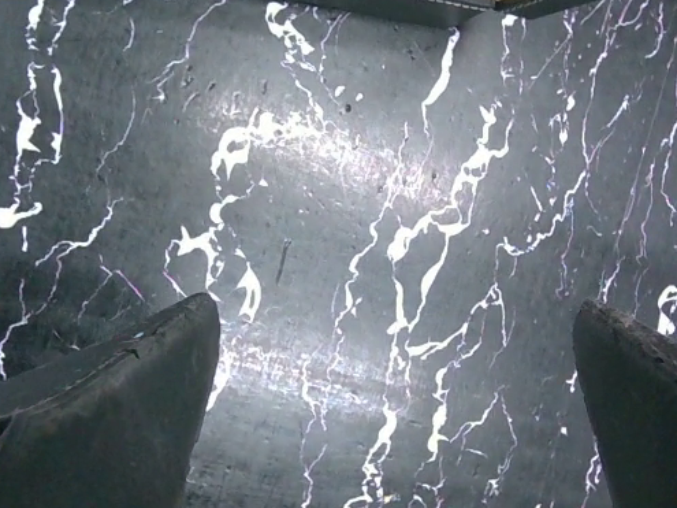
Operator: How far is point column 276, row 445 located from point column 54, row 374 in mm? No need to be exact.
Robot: 251mm or so.
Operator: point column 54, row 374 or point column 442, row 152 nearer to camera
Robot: Point column 54, row 374 is closest.
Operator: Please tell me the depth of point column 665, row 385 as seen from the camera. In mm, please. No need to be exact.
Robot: It's roughly 92mm from the lens.
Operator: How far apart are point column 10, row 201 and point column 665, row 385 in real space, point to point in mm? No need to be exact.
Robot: About 283mm.
